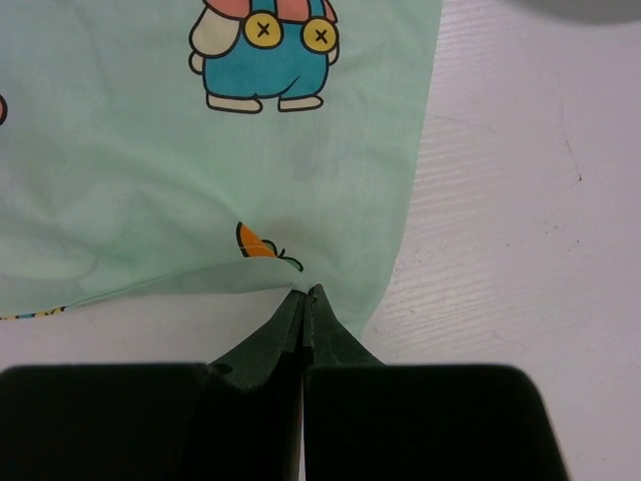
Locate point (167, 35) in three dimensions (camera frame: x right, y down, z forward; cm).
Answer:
(-6.5, -8.7, 16.5)

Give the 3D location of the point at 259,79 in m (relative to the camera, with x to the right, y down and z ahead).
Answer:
(-0.027, -0.071, 0.171)

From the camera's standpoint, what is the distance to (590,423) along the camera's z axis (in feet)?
0.745

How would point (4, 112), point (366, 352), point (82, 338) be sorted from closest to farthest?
point (366, 352), point (4, 112), point (82, 338)

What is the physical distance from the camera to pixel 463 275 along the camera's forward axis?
0.660ft

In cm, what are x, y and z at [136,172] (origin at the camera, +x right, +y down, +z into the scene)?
(-7.9, -3.0, 16.8)

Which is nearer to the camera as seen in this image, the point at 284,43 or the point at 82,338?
the point at 284,43

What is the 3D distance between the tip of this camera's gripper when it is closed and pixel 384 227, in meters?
0.059

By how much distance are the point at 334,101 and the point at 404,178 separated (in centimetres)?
4.8

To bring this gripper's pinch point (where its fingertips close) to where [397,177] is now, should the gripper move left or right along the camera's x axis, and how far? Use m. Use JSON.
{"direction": "right", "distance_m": 0.040}

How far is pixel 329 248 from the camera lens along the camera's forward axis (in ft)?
0.606

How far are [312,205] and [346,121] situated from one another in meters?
0.040

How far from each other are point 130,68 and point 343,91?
91 mm

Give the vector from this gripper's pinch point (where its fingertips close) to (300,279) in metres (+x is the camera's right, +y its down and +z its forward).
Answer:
(-0.005, -0.002, 0.039)

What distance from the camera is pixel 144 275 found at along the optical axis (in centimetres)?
18.0

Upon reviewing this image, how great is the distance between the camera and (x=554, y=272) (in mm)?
205

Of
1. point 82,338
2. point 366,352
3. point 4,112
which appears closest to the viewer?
point 366,352

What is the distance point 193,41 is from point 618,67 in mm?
196

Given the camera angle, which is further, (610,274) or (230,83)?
(610,274)

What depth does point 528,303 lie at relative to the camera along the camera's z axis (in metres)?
0.208

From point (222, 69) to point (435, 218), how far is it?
0.119 meters

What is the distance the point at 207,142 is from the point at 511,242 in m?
0.154

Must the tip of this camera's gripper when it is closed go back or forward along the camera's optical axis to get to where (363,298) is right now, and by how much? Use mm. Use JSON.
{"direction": "forward", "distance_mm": 46}

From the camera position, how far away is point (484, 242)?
0.198m

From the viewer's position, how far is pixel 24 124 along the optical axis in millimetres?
164

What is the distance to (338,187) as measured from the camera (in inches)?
7.07

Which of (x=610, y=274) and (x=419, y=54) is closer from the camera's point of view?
(x=419, y=54)
